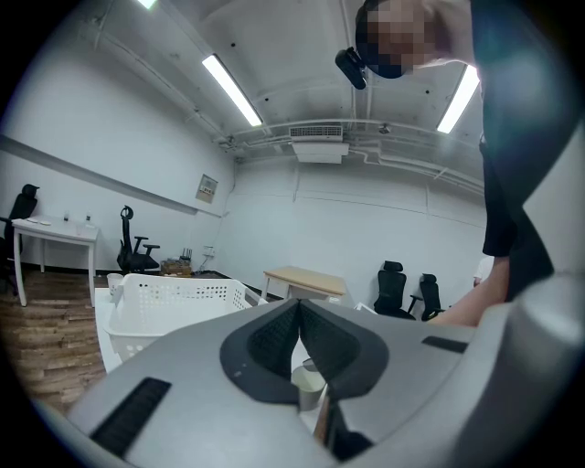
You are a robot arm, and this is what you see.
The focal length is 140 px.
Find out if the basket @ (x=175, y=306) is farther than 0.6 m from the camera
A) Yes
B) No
B
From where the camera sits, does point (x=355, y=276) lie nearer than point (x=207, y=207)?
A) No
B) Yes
B
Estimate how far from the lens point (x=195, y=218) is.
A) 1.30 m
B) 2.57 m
B
